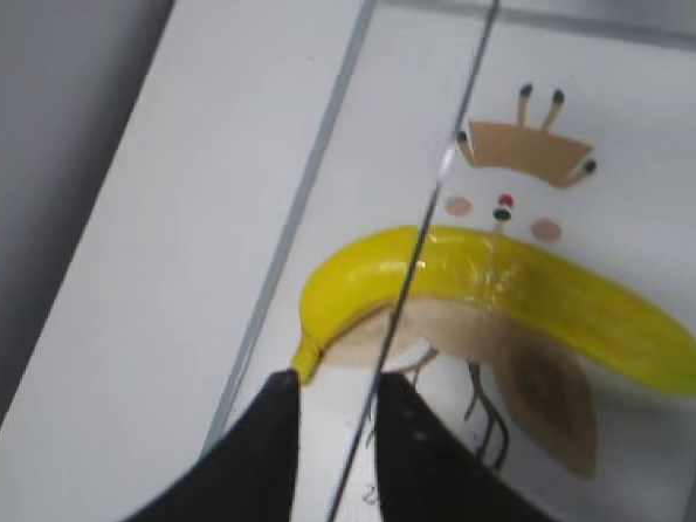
Is the target, the thin blade @ (417,251), left or right of where the fingers are?

Right, that's it.

